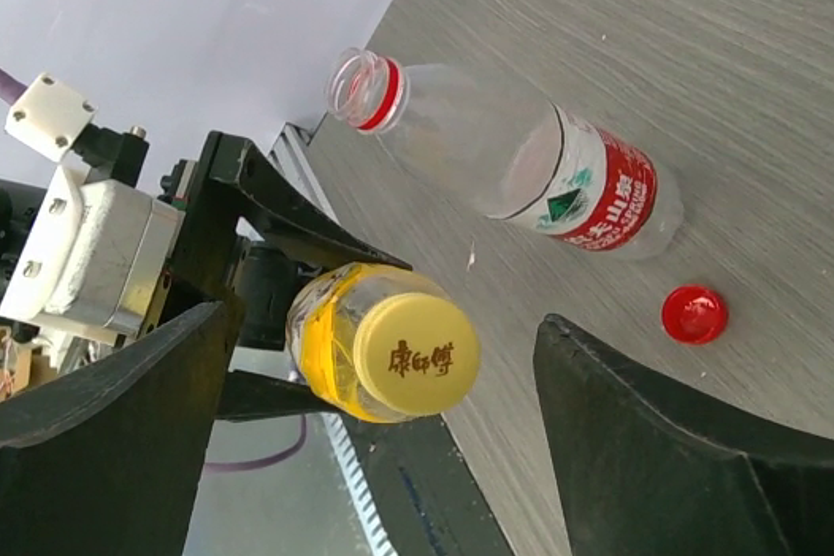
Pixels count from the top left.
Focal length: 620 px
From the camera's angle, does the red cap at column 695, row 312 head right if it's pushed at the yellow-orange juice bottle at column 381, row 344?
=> no
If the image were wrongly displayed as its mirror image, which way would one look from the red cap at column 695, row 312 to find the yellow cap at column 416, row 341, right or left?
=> right
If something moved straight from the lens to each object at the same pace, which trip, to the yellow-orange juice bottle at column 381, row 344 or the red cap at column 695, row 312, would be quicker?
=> the yellow-orange juice bottle
